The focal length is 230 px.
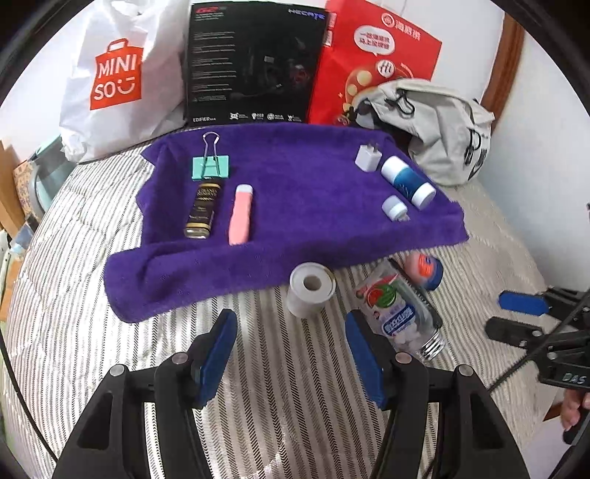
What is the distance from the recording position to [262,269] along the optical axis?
15.4 centimetres

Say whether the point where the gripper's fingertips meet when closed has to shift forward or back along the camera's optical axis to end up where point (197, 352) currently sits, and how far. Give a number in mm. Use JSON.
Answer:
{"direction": "back", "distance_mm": 54}

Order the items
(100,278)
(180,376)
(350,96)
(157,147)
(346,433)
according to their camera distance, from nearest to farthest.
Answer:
(180,376), (346,433), (100,278), (157,147), (350,96)

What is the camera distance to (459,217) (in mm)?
210

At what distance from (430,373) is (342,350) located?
8.5 centimetres

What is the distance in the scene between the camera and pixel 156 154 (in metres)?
0.213

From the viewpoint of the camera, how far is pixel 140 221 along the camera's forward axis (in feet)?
0.623

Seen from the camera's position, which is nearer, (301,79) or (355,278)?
(355,278)

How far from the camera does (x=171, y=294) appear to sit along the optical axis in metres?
0.140

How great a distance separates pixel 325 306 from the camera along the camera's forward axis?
0.547 feet

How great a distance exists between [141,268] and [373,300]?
15.8cm

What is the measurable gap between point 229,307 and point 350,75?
0.375 metres

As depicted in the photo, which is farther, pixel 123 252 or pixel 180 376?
pixel 123 252

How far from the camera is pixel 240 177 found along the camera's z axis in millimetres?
238

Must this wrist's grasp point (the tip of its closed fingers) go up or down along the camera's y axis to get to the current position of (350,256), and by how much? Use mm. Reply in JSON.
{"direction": "up", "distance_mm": 34}

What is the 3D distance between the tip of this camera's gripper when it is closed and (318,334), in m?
0.036

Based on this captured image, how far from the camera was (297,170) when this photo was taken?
262mm

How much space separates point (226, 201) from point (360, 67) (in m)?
0.308

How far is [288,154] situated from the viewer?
0.284 metres

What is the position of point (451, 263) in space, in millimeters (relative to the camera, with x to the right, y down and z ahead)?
(187, 9, 216)

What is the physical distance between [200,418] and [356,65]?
0.462m

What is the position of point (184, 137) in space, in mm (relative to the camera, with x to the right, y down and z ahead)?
(-135, -148, 233)

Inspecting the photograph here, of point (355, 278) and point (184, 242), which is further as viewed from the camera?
point (355, 278)

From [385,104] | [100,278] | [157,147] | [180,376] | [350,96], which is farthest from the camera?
[350,96]

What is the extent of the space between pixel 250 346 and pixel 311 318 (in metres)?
0.049

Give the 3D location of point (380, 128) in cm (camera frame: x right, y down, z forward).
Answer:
(16.9, -24.3, 35.8)

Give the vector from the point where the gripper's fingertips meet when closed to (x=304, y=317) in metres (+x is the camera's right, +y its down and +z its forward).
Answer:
(0.009, 0.009, 0.027)
